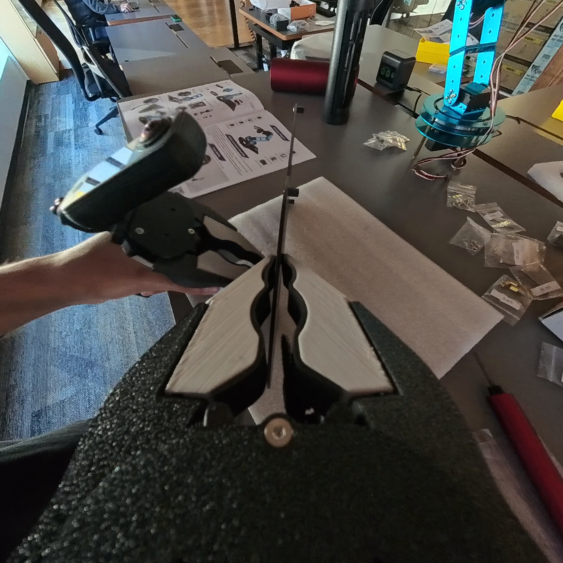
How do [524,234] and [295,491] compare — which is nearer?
[295,491]

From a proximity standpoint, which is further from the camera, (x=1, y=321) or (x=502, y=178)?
(x=502, y=178)

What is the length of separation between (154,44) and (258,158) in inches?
108.35

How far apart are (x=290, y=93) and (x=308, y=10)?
112.24 inches

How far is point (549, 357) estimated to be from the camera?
0.789 feet

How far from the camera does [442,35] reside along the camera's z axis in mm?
1572

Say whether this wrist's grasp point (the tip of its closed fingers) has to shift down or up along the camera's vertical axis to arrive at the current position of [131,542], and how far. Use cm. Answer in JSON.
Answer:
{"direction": "down", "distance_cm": 5.7}

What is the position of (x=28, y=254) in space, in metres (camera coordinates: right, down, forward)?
(-1.813, -0.194, 1.694)

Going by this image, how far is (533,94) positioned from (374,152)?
4.840ft

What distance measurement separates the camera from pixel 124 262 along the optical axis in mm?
207

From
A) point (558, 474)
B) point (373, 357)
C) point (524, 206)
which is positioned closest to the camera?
point (373, 357)

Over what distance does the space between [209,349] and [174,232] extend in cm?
15.9

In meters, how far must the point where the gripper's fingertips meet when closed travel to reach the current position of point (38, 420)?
1.698

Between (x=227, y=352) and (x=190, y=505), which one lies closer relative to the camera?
(x=190, y=505)

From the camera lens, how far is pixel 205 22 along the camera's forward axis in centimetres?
462.3

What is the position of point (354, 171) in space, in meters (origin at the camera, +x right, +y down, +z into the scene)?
(0.128, -0.194, 0.415)

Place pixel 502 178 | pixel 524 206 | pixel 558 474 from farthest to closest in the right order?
pixel 502 178 > pixel 524 206 > pixel 558 474

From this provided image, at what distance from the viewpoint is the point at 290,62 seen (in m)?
0.539

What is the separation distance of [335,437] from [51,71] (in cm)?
540.2

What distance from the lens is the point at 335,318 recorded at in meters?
0.088

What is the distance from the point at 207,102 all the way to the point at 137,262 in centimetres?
50.0

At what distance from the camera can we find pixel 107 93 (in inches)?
87.81

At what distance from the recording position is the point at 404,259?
0.309 metres

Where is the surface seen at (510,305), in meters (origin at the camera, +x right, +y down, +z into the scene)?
(0.264, 0.028, 0.272)

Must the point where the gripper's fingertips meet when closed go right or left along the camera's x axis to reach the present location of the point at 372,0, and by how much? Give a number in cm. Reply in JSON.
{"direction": "right", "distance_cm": 14.1}

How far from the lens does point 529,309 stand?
272mm

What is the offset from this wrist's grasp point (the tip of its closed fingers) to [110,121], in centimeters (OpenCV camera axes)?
(-198.4, -183.7, 258.3)
